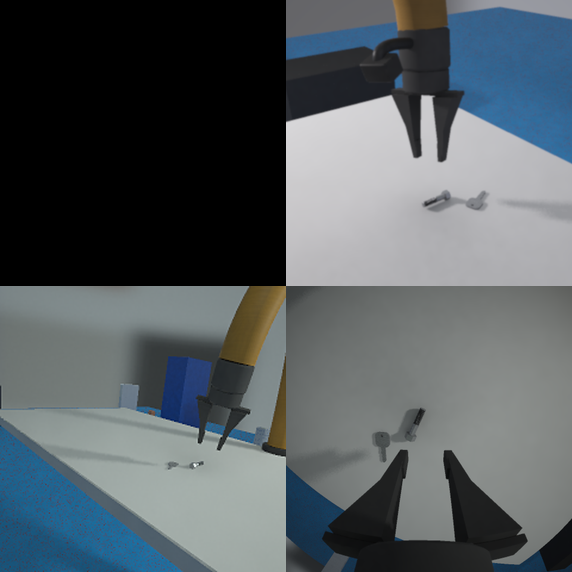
1. Pixel (332, 405) vs pixel (425, 295): is the first one farther from the camera? Yes or no?
Yes.
2. Need depth of the bolt at (417, 422) from the camera. Answer in millimeters. Leave out the unit.
187
3. Let me know the depth of the key at (382, 443). Answer in millimeters. Leave out the unit.
206
4. Give me the range from the camera to pixel (337, 436). Answer in millimeters. Leave out the unit.
218
5. If you stretched a string from the bolt at (417, 422) straight to pixel (332, 405), how long would it be? Answer in millimeters. Leave out the unit.
138
